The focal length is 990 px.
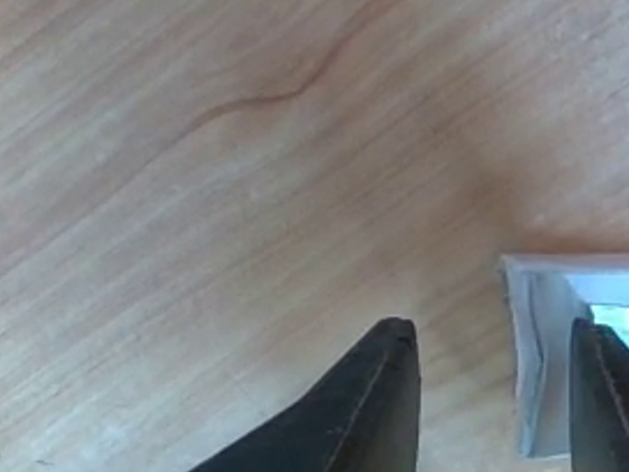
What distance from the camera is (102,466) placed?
0.566ft

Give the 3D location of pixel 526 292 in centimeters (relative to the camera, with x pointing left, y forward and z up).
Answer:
(-3.4, 15.4, -0.9)

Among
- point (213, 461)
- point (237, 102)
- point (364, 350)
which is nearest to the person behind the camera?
point (213, 461)

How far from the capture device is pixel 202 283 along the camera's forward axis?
163 millimetres

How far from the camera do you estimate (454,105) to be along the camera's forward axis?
15.1 centimetres

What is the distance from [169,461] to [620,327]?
77mm

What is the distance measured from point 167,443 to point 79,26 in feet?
0.222

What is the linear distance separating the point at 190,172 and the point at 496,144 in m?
0.047

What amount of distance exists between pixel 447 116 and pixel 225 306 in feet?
0.153

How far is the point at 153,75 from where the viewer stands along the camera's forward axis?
15.6cm

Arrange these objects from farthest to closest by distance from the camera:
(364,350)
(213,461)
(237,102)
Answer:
1. (237,102)
2. (364,350)
3. (213,461)

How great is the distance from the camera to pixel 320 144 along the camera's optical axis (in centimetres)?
15.5

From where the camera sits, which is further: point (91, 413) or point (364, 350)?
point (91, 413)

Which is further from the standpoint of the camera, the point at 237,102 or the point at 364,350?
the point at 237,102

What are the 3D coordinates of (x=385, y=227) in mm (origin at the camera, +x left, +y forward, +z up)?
(-12, 157, 1)

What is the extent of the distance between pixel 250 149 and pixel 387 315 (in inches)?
1.33

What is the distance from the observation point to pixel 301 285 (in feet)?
0.527

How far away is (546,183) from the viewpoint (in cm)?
15.2

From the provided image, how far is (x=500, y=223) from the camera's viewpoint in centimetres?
15.4

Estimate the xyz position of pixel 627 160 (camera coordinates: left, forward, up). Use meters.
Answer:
(-0.049, 0.149, 0.012)

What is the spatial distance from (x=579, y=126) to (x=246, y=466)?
0.081 m

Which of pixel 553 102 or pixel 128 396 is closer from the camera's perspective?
pixel 553 102

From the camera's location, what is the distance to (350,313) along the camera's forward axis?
0.528 ft
